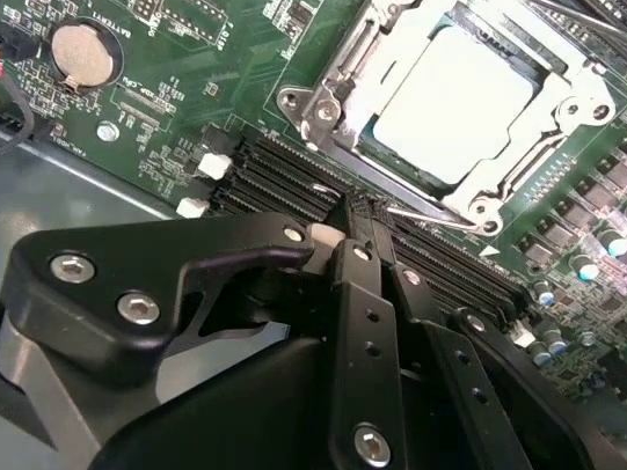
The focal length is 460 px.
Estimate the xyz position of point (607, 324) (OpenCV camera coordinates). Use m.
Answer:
(0.138, 0.042, 0.209)

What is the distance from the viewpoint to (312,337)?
9.0 cm

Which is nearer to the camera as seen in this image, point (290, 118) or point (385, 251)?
point (385, 251)

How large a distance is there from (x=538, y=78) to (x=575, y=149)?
3.5cm

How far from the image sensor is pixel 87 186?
0.174 metres

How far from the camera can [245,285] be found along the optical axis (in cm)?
10.6

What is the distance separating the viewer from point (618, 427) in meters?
0.211

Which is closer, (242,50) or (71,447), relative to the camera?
(71,447)

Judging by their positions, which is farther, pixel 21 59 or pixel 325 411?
pixel 21 59

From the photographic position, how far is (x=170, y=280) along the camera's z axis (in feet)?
0.256

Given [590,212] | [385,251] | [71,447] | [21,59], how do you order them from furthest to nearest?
[590,212]
[21,59]
[385,251]
[71,447]

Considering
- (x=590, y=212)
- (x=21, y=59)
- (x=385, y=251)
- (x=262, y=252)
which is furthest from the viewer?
(x=590, y=212)

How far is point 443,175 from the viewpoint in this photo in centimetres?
16.6

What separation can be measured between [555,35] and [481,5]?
2.7 cm

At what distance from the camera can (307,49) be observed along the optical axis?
0.154 m

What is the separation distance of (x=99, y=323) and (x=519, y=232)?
16.7cm

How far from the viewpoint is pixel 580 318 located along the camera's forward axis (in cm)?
20.9

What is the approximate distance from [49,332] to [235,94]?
0.381ft

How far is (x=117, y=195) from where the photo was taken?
0.587 ft

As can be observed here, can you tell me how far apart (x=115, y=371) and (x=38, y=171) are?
0.427ft

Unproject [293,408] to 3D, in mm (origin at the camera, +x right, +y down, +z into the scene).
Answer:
(-3, 27, 71)

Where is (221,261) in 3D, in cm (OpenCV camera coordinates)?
(-1.8, 0.5, 9.1)
